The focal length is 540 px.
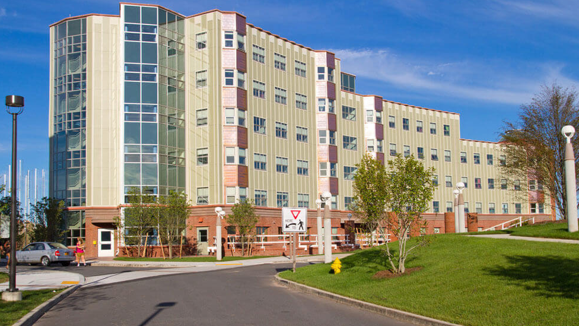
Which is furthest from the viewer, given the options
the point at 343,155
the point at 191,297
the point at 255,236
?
the point at 343,155

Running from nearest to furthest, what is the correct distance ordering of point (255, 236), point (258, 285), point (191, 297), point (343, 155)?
point (191, 297), point (258, 285), point (255, 236), point (343, 155)

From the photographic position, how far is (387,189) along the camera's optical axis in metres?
17.8

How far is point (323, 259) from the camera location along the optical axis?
35.1 m

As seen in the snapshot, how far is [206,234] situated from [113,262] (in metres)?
10.5

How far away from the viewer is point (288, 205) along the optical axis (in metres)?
50.1

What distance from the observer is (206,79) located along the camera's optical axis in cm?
4651

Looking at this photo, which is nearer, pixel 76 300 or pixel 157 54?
pixel 76 300

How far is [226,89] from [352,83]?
20.3 m

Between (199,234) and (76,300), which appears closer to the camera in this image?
(76,300)

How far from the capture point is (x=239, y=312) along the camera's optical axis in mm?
12978

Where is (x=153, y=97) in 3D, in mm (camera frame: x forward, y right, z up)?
(45732, -11388, 5533)

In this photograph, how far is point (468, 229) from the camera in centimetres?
3617

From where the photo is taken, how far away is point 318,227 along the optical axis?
118 ft

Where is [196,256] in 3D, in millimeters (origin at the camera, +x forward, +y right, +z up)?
(43571, -7432, -7457)

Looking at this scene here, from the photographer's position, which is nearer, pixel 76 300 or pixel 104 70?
pixel 76 300

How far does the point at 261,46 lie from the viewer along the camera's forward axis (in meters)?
49.3

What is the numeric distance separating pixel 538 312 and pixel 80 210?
41.1 m

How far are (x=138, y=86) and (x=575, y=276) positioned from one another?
39.5 meters

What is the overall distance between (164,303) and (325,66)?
1690 inches

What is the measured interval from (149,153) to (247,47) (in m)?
12.5

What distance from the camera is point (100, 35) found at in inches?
1806

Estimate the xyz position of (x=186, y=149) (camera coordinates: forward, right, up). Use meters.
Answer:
(47.10, -8.91, 1.18)
